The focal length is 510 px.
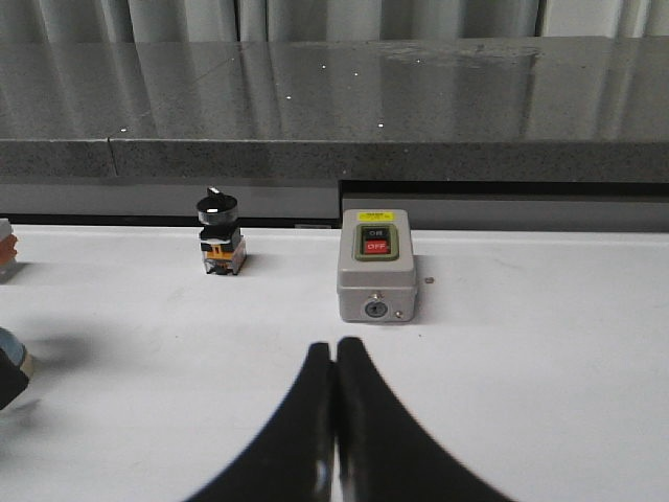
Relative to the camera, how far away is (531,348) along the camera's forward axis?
35.6 centimetres

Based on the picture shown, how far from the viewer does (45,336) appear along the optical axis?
0.39 m

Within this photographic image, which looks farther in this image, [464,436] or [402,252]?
[402,252]

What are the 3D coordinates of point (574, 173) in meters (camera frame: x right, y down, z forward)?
(0.210, -0.060, 0.459)

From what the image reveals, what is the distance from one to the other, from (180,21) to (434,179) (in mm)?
832

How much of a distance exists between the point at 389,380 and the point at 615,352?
0.509ft

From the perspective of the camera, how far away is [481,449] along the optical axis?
0.29 m

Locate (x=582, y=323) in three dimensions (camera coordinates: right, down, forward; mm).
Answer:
(179, 61, 378)

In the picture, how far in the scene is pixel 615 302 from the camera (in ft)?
1.31

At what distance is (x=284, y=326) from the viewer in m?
0.39

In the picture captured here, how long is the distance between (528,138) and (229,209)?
27.2cm

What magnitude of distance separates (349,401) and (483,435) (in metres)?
0.24

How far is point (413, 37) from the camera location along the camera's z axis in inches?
43.60

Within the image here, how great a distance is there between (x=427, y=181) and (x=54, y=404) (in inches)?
14.02

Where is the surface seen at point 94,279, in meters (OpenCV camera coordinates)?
(-0.217, 0.035, 0.459)

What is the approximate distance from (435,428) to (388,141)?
262mm

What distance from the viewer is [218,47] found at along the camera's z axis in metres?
0.98

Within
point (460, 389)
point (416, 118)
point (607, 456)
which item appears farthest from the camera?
point (416, 118)

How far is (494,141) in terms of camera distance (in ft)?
1.50

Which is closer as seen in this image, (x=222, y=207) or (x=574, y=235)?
(x=222, y=207)

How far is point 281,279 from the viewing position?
0.45 meters

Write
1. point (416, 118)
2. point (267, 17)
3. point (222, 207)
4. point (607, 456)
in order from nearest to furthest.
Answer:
point (607, 456) < point (222, 207) < point (416, 118) < point (267, 17)

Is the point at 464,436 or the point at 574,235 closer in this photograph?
the point at 464,436
